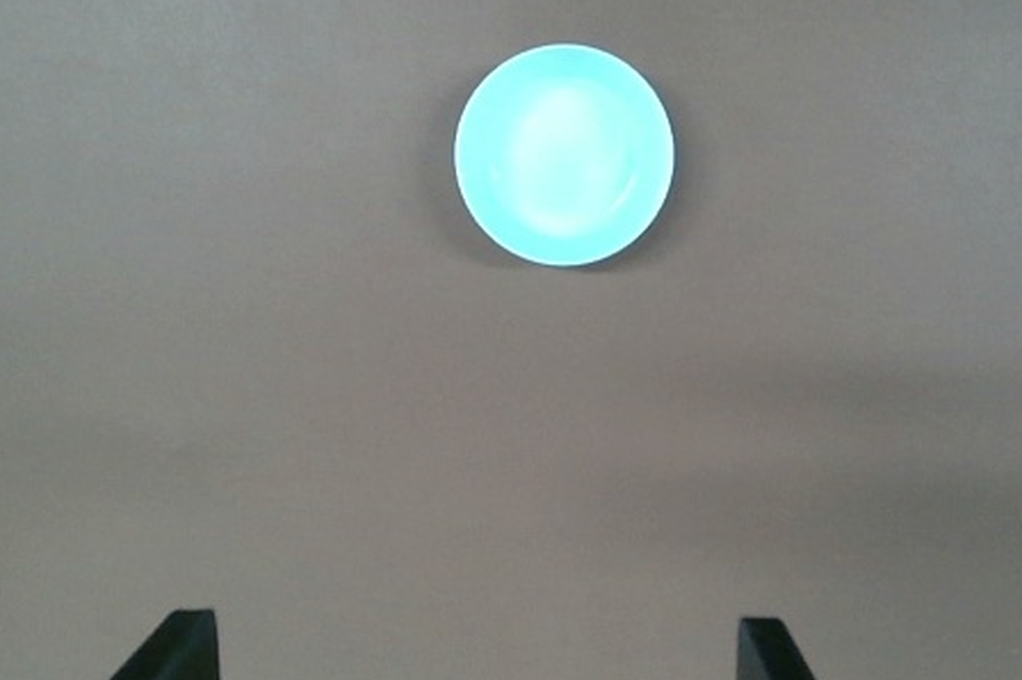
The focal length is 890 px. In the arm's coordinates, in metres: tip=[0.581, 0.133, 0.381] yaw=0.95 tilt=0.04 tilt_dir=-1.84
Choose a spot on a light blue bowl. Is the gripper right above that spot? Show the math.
Light blue bowl: at (566, 147)
Going straight down, the gripper lands at: (545, 326)
Offset right in the picture ≈ 0.014 m
Offset up in the picture ≈ 0.108 m
Picture right, in the arm's axes = (cos(yaw), sin(yaw)) = (cos(0.95), sin(0.95)) = (0.582, 0.813)
Picture up, in the arm's axes = (-sin(yaw), cos(yaw)) = (-0.813, 0.582)
Move = offset right × picture right + offset up × picture up = 0.014 × (0.582, 0.813) + 0.108 × (-0.813, 0.582) = (-0.080, 0.074) m
New position = tip + move = (0.581, 0.133) + (-0.080, 0.074) = (0.501, 0.207) m
Distance to move = √((-0.080)² + 0.074²) = 0.109 m
Lined up (within 0.02 m)? 0.109 ≥ 0.02, so no
